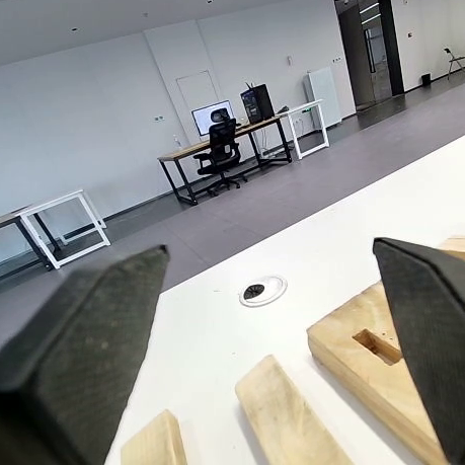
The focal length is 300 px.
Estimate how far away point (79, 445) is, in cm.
5.6
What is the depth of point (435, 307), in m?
0.07
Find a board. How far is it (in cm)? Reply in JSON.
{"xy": [297, 439], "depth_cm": 19.1}
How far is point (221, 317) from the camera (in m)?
0.37
